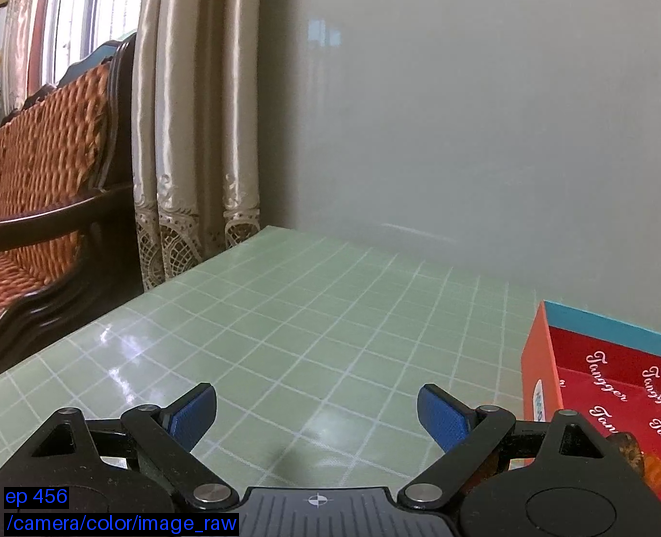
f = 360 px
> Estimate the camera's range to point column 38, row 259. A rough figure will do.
715 mm
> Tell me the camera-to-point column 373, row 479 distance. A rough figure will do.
171 mm
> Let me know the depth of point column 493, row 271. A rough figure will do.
486 mm
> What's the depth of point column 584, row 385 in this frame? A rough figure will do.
242 mm
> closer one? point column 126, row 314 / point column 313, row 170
point column 126, row 314
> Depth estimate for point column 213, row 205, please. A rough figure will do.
584 mm
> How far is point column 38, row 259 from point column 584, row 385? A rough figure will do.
1097 mm
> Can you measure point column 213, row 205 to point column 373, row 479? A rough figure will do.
518 mm
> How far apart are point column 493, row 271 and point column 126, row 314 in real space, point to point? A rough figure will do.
471 mm
